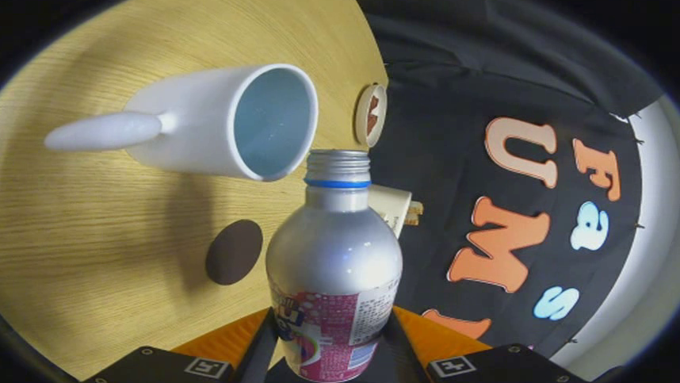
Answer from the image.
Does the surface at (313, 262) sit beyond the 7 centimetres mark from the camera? Yes.
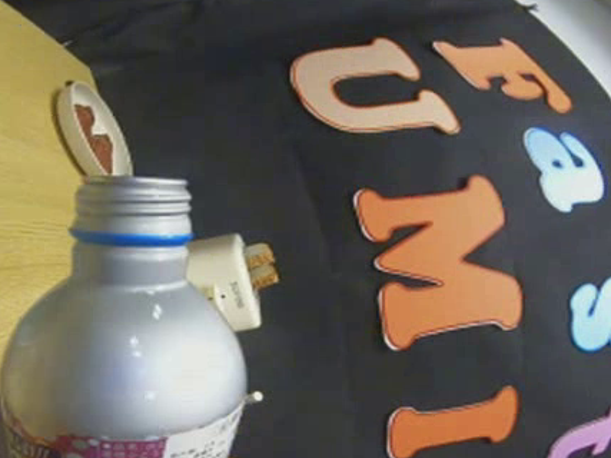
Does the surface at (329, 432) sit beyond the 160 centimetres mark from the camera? No.
